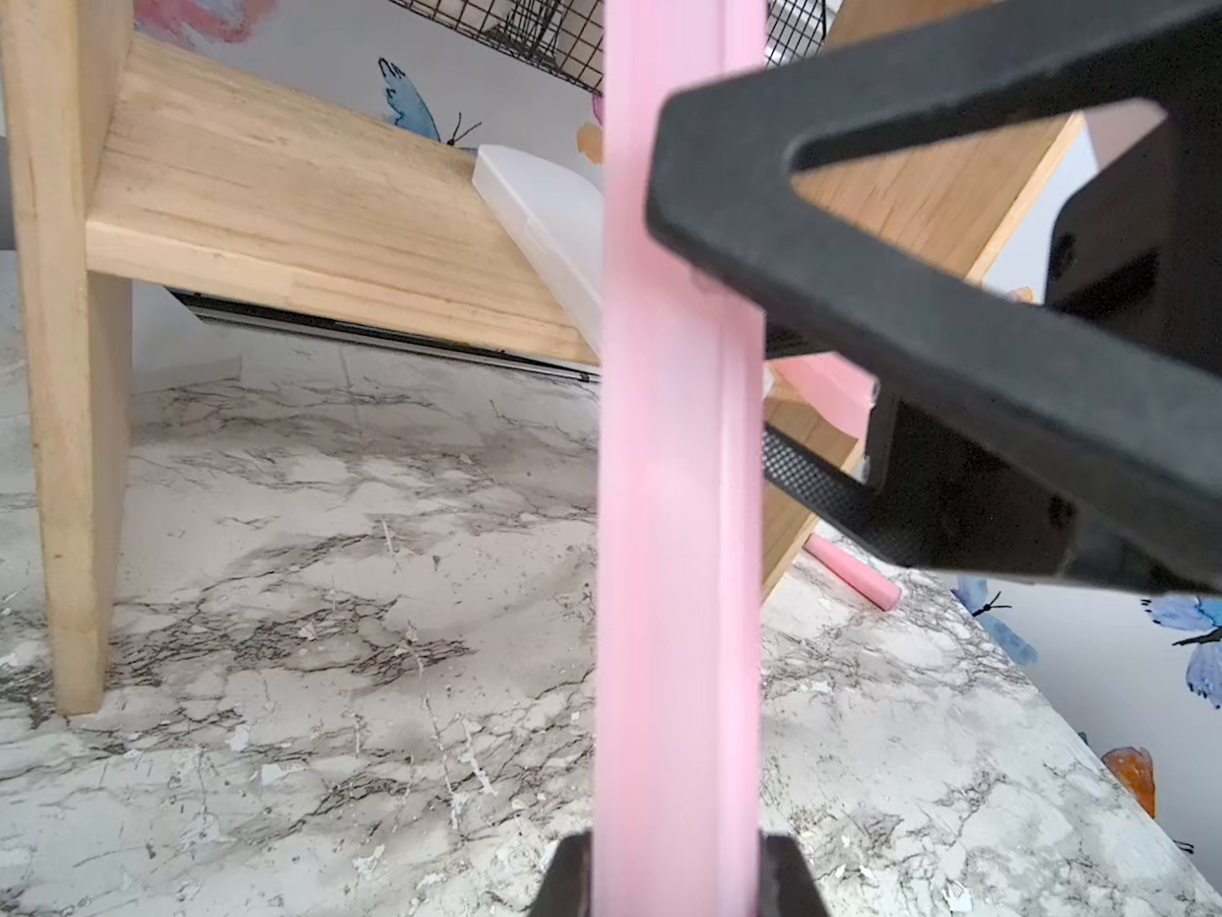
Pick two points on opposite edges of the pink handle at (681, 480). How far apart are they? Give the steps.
True size: about 1.9 cm
Opposite edges: (599, 479), (760, 481)
Size in pixels = sqrt((760 - 599)^2 + (481 - 479)^2) = 161 px
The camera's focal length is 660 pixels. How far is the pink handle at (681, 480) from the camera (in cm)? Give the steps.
Depth = focal length * true size / size in pixels = 660 * 1.9 / 161 = 7.8 cm
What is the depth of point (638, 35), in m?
0.082
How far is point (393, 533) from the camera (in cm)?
44.8
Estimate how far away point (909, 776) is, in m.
0.491
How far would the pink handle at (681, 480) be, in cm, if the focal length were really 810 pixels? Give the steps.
Depth = focal length * true size / size in pixels = 810 * 1.9 / 161 = 9.6 cm
